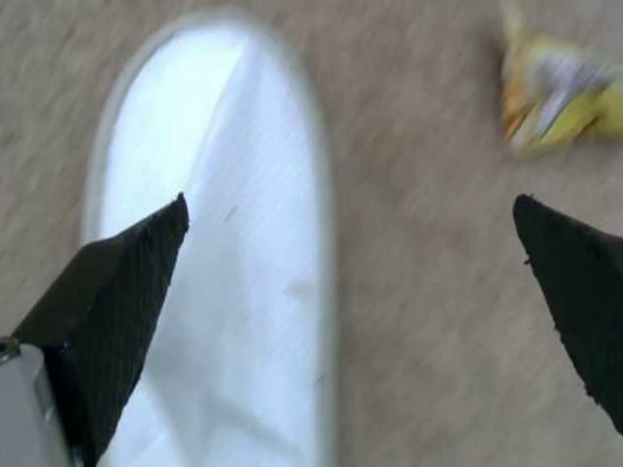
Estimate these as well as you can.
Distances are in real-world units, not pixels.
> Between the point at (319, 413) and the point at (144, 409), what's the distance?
~80 millimetres
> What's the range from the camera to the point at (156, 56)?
~213 millimetres
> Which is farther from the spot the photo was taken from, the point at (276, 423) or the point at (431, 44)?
the point at (431, 44)
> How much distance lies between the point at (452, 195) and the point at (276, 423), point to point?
~143 millimetres
